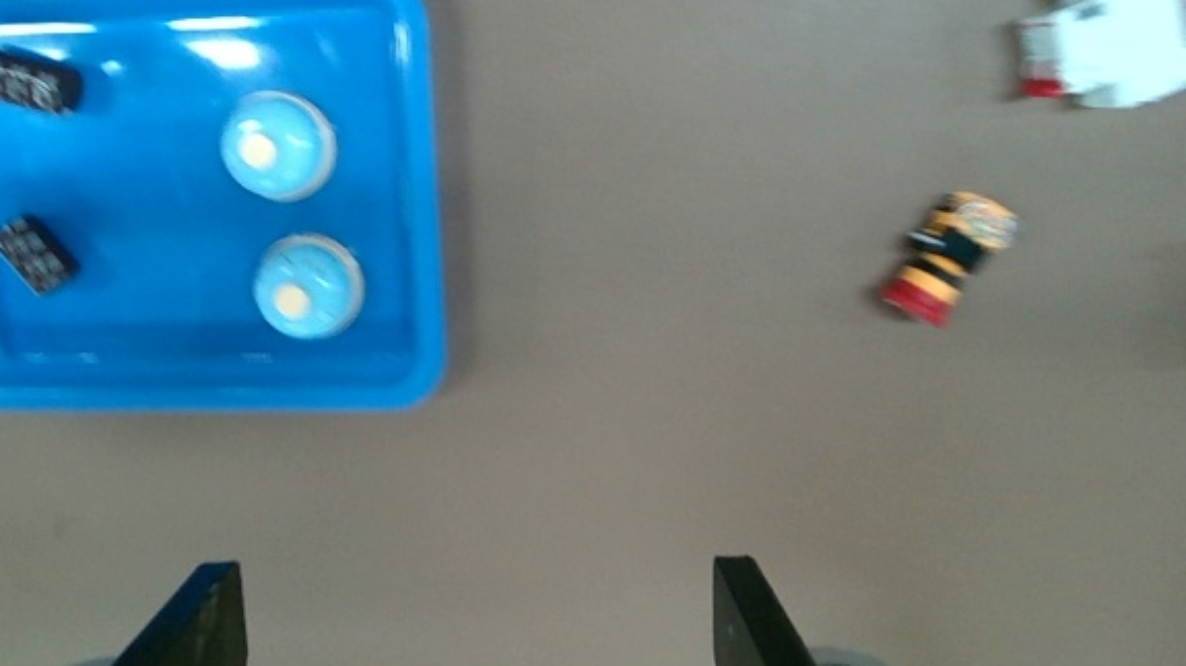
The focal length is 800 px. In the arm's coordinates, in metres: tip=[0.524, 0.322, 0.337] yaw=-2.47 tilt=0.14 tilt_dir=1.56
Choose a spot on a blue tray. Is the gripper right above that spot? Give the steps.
Blue tray: at (157, 326)
Going straight down, the gripper lands at: (557, 254)
Offset right in the picture ≈ -0.264 m
Offset up in the picture ≈ -0.048 m
Picture right, in the arm's axes = (cos(yaw), sin(yaw)) = (cos(-2.47), sin(-2.47)) = (-0.783, -0.622)
Picture up, in the arm's axes = (-sin(yaw), cos(yaw)) = (0.622, -0.783)
Move = offset right × picture right + offset up × picture up = -0.264 × (-0.783, -0.622) + (-0.048) × (0.622, -0.783) = (0.177, 0.202) m
Goal = tip + move = (0.524, 0.322) + (0.177, 0.202) = (0.701, 0.524) m
Distance to move = √(0.177² + 0.202²) = 0.269 m
Lined up (within 0.02 m)? 0.269 ≥ 0.02, so no
